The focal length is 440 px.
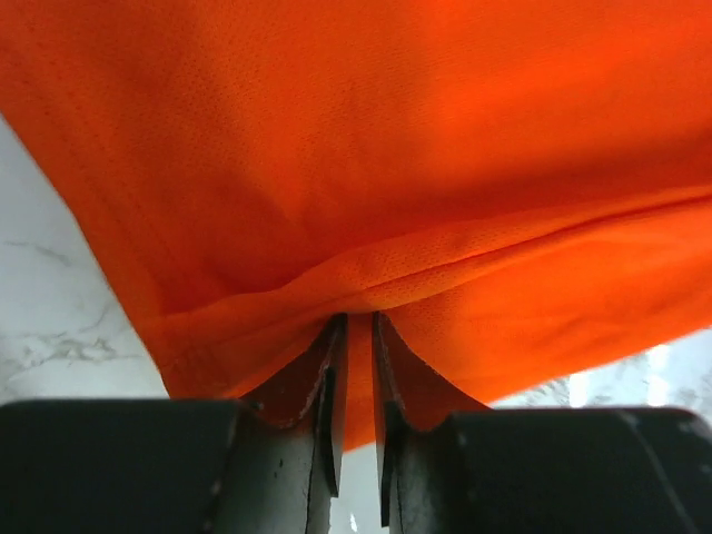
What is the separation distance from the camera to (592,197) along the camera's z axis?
0.505 feet

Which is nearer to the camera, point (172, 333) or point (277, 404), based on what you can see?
point (277, 404)

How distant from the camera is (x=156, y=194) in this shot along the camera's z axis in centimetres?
12.3

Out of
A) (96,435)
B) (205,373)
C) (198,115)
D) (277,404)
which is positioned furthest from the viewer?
(205,373)

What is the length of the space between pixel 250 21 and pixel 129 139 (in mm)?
45

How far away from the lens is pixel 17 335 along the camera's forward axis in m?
0.134

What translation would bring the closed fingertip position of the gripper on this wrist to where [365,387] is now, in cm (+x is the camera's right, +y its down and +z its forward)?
(0.3, 2.5, 1.1)

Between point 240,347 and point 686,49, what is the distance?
17.9 cm

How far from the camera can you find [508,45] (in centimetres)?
13.1

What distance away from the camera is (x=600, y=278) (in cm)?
17.1

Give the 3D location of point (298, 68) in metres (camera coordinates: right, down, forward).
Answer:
(-0.018, -0.055, 0.120)

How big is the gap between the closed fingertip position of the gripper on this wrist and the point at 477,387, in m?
0.061

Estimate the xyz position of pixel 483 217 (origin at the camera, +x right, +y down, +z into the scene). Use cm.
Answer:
(4.1, -1.8, 15.0)

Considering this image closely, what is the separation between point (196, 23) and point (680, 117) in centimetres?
16.5

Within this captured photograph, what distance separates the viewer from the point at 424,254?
131 mm

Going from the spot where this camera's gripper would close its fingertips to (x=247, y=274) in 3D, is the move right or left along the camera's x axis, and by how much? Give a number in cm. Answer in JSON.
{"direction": "left", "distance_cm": 3.5}

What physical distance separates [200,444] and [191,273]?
110 mm

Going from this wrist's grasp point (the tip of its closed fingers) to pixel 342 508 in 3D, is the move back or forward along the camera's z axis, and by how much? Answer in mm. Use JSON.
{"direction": "forward", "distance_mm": 52}

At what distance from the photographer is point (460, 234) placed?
0.134 m

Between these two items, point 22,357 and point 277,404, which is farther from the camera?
point 22,357

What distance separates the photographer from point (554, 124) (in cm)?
14.7

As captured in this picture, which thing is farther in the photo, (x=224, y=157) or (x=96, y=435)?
(x=224, y=157)

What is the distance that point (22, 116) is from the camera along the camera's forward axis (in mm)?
107

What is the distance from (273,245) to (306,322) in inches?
1.04

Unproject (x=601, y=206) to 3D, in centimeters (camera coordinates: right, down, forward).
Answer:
(8.2, -2.1, 14.9)

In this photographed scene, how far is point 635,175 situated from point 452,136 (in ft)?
0.249

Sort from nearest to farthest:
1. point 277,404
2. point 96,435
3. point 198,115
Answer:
point 96,435 → point 277,404 → point 198,115
